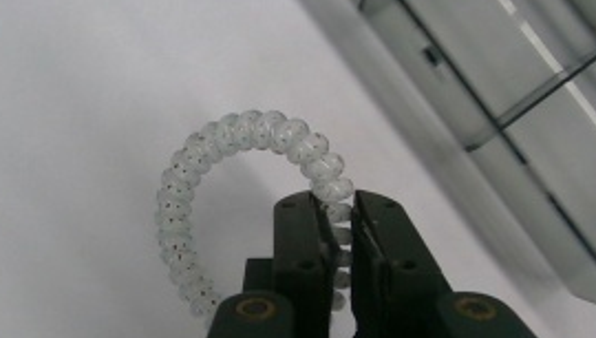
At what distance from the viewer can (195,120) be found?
0.178m

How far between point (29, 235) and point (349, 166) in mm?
121

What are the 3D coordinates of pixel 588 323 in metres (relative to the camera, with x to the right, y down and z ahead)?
(0.105, 0.056, 0.170)

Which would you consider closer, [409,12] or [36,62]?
[409,12]

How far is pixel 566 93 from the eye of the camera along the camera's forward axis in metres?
0.174

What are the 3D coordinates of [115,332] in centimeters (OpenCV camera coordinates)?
(-6.7, 6.0, 17.2)

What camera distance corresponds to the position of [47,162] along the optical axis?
17.7 centimetres

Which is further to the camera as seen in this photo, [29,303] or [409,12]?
[29,303]

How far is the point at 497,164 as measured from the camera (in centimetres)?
14.7

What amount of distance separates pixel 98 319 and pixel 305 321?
0.126m

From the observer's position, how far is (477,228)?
173 mm

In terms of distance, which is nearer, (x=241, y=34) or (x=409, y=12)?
(x=409, y=12)

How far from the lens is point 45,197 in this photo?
17.6 centimetres

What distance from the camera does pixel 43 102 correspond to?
0.586 ft

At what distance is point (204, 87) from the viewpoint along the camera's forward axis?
7.03 inches

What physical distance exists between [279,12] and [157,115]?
0.193ft

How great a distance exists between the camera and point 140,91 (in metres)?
0.179

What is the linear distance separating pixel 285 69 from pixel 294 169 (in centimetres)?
3.7

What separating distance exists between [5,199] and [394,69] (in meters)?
0.151

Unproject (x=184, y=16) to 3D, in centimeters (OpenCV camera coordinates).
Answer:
(-4.2, -5.6, 18.1)

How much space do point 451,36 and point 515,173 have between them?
0.062 m
